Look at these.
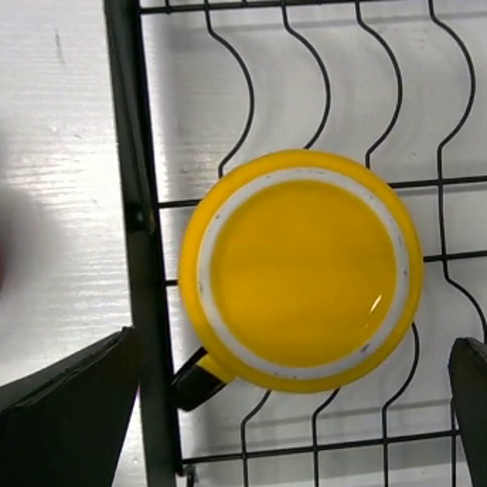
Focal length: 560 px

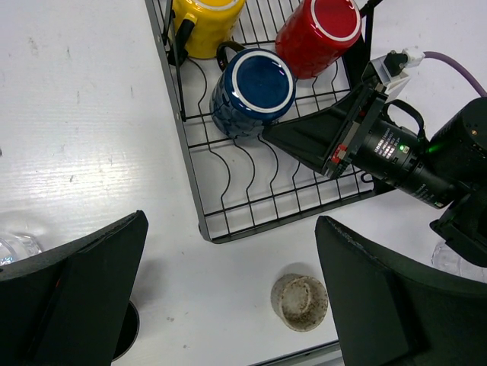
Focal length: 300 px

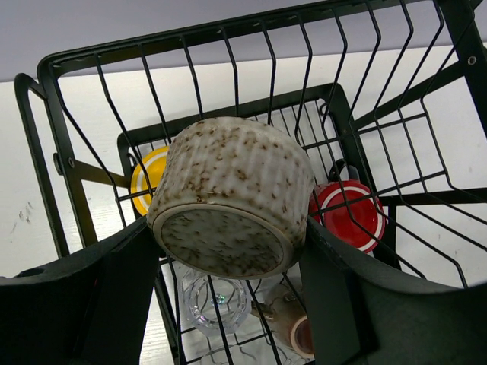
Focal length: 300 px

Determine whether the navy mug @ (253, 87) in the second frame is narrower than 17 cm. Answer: yep
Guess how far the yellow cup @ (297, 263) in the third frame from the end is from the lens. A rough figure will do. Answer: About 18 cm.
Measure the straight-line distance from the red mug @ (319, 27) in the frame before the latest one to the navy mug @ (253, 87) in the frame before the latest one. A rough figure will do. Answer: About 12 cm.
